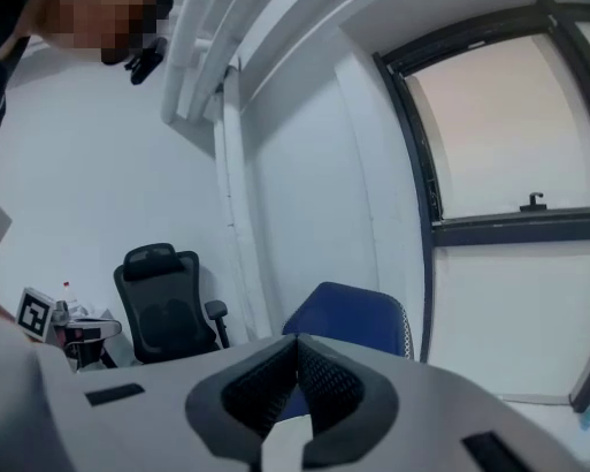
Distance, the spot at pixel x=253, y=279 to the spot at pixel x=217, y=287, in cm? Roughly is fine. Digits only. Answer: 49
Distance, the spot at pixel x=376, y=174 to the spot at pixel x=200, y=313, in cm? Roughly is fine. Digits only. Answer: 107
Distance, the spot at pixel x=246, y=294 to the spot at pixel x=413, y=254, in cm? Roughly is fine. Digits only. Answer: 75
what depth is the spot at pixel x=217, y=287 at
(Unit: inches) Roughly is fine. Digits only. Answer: 44
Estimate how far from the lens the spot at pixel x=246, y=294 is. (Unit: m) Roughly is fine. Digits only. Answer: 0.83
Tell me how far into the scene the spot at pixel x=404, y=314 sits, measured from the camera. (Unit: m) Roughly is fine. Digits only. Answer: 0.29
